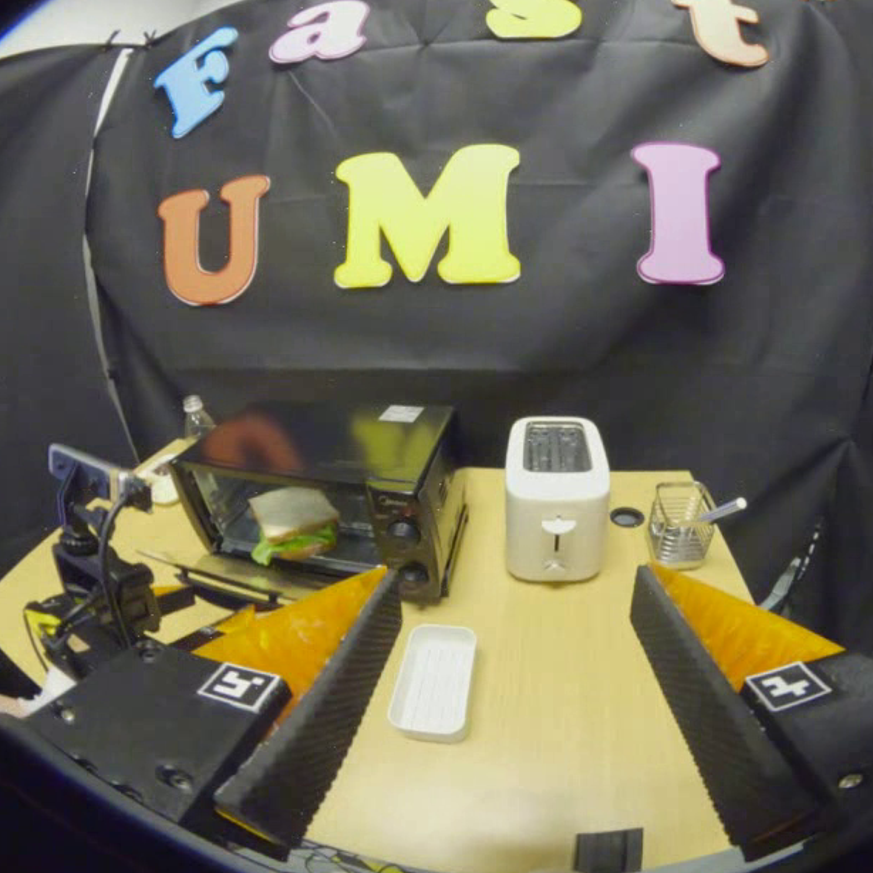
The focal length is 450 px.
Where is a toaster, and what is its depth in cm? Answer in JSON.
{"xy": [556, 471], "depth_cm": 50.5}
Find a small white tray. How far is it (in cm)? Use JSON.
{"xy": [430, 698], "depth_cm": 33.9}
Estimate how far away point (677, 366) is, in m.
0.77
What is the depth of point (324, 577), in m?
0.50
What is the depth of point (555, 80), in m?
0.62
